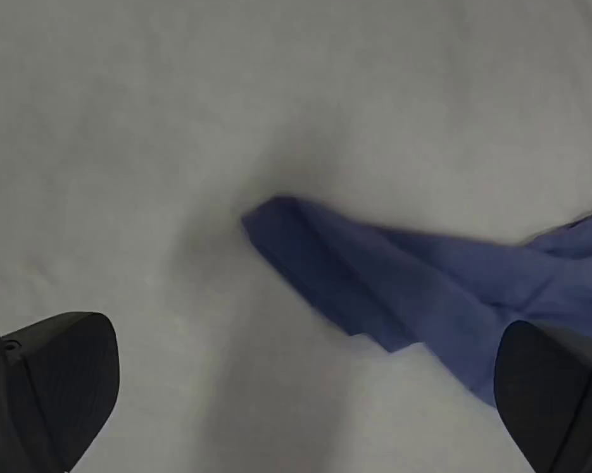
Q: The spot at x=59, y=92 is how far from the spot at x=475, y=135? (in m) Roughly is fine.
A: 0.38 meters.
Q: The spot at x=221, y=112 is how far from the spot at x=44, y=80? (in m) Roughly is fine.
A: 0.19 meters.
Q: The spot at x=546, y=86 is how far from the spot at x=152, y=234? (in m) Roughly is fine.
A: 0.42 meters.
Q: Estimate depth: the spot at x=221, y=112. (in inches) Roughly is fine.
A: 11 inches.
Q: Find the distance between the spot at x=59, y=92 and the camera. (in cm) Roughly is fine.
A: 26 centimeters.
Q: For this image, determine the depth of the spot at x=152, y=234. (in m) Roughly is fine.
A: 0.23 meters.
